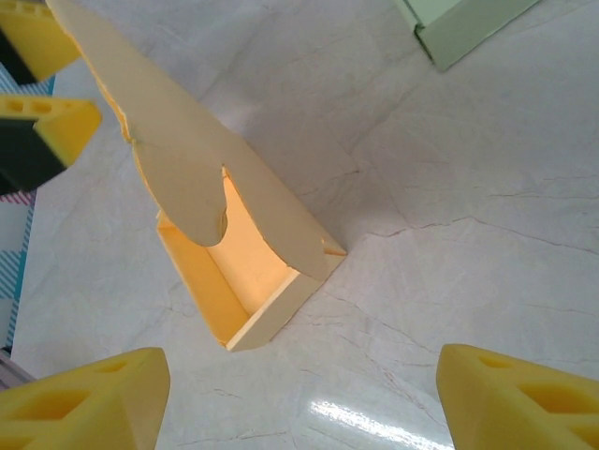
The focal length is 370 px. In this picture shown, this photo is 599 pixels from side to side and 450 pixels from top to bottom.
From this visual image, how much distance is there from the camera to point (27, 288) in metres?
0.608

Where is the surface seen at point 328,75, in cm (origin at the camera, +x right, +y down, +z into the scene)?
(2.7, -11.9, 29.1)

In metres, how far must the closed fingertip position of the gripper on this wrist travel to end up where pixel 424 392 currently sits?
0.160

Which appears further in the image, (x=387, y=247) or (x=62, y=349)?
(x=62, y=349)

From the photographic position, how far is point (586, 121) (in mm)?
188

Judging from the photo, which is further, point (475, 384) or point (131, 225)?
point (131, 225)

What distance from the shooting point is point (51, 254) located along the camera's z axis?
1.870ft

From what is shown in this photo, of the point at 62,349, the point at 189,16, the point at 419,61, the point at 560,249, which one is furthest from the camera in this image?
the point at 62,349

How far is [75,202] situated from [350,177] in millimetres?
457

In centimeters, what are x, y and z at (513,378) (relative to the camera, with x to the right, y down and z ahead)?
(4.2, 2.9, 7.0)

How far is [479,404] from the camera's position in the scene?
72mm

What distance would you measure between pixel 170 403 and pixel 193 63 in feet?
1.167

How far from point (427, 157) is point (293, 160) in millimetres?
109

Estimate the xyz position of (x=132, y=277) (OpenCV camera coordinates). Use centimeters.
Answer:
(-18.8, 5.9, 42.3)

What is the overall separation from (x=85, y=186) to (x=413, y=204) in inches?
18.78

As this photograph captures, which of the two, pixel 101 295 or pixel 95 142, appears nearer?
pixel 101 295

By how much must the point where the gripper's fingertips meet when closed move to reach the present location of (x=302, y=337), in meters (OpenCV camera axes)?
(0.004, 0.048, 0.182)

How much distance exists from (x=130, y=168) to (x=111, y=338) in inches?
8.18

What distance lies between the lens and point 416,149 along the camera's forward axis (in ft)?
0.790

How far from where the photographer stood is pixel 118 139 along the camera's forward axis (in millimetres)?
487

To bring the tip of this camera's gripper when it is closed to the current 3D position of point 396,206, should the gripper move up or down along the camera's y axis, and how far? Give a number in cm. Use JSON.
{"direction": "up", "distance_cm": 4.8}

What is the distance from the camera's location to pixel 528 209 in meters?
0.199

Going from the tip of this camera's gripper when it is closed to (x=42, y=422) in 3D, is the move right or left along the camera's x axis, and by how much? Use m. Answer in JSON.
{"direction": "left", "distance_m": 0.043}

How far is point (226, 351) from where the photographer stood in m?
0.319

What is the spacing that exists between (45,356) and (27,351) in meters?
0.069

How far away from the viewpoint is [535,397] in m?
0.070

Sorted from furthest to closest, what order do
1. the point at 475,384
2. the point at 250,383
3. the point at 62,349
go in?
the point at 62,349
the point at 250,383
the point at 475,384
